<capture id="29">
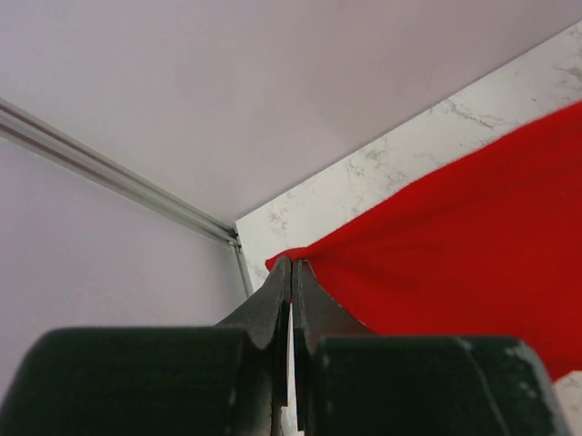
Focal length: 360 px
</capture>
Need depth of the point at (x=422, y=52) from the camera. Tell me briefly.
About 549 mm from the camera.
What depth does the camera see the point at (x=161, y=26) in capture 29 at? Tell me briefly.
Looks like 398 mm.
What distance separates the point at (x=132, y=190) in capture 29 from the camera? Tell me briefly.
It's roughly 560 mm from the lens.
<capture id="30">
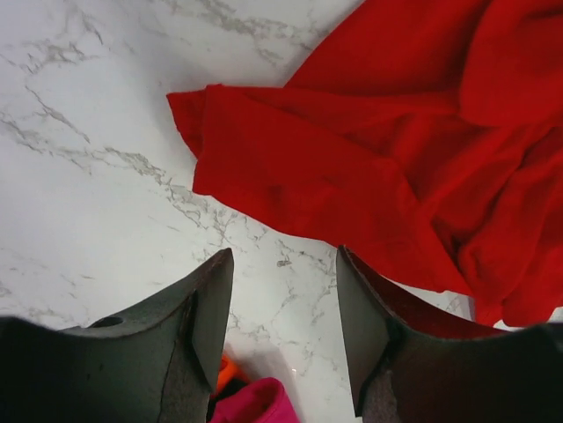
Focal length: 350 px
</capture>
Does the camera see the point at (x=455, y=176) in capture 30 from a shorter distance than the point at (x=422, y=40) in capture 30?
No
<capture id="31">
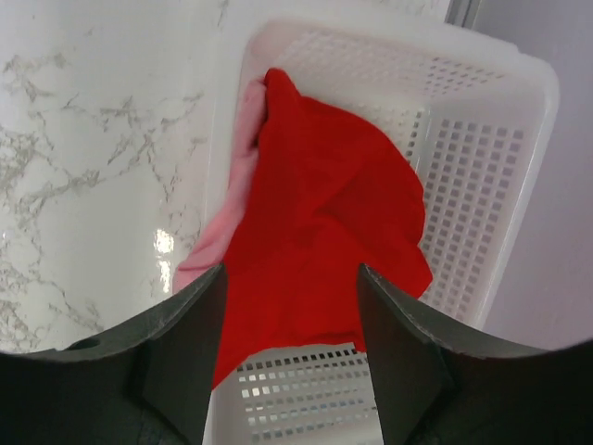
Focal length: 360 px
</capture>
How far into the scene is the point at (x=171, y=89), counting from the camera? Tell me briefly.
277 mm, roughly.
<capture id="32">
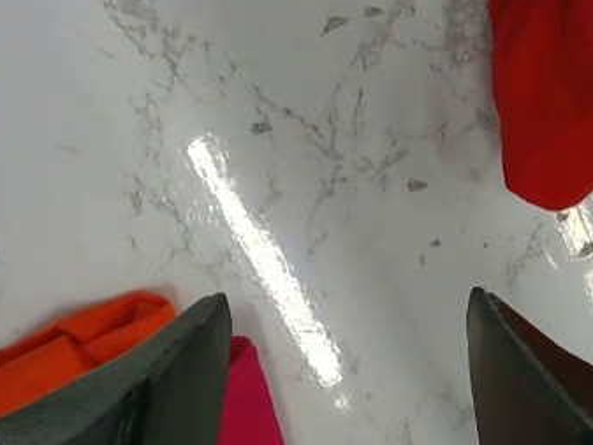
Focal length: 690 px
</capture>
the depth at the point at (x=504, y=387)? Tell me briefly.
Close to 113 mm.
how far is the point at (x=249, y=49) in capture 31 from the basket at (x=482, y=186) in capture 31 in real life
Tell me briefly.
That's roughly 240 mm.
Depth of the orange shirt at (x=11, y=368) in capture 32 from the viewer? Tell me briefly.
It's about 353 mm away.
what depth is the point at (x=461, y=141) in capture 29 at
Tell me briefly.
About 608 mm.
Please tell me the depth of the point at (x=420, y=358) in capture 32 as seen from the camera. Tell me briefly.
Estimated at 381 mm.
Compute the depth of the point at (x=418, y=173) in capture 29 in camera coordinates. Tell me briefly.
623 mm or so.
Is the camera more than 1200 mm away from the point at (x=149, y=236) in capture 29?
No
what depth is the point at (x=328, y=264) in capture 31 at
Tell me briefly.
It's 280 mm away.
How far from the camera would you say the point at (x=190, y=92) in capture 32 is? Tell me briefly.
About 345 mm.
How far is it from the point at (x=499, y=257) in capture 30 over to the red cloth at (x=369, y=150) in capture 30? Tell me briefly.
Approximately 116 mm.
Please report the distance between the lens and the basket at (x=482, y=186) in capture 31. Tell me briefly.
It's about 326 mm away.
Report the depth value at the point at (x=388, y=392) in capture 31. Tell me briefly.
Roughly 99 mm.
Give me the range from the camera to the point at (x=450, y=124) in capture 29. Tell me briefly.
It's roughly 627 mm from the lens.
